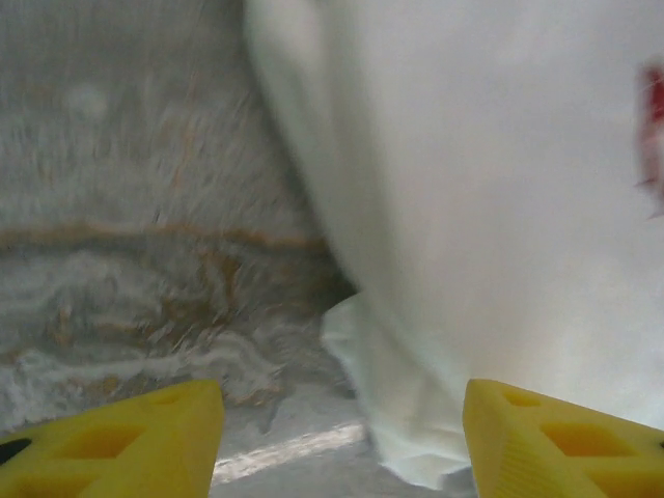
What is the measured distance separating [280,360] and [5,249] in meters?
0.087

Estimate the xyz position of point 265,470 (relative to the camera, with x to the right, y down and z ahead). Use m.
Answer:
(-0.024, 0.075, 0.137)

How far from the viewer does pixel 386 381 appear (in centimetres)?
12.3

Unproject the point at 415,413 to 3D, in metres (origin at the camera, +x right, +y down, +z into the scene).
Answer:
(0.024, 0.049, 0.122)

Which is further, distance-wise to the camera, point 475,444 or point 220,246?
point 220,246

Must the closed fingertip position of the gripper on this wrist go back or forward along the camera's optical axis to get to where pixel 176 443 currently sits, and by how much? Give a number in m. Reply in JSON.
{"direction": "back", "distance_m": 0.022}

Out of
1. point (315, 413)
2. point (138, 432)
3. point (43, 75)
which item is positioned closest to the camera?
point (138, 432)

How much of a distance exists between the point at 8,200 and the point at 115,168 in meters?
0.029

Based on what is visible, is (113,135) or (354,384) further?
(354,384)

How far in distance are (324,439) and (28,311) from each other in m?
0.101

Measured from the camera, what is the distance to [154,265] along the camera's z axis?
4.91 inches

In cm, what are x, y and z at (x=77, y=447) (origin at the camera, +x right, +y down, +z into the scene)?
(-4.3, 3.2, 6.6)

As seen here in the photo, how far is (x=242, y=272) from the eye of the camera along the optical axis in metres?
0.132

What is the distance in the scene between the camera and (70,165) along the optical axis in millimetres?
117

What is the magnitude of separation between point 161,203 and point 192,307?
34 mm

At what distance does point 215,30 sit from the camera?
125 mm

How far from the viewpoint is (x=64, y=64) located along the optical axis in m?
0.115

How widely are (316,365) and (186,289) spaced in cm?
5.0

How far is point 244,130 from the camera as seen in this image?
129mm

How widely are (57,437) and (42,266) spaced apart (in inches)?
2.77

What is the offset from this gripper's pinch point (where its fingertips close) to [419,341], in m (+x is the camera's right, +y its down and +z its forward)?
(0.023, -0.008, 0.026)

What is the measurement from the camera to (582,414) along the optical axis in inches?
2.81

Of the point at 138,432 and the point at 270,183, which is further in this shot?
the point at 270,183

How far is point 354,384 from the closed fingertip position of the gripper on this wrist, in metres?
0.053

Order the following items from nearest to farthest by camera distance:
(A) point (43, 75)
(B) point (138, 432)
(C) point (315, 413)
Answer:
(B) point (138, 432)
(A) point (43, 75)
(C) point (315, 413)

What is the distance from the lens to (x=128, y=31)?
119 mm

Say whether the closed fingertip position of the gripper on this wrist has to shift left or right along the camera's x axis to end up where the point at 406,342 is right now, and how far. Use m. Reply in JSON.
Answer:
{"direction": "right", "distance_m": 0.019}
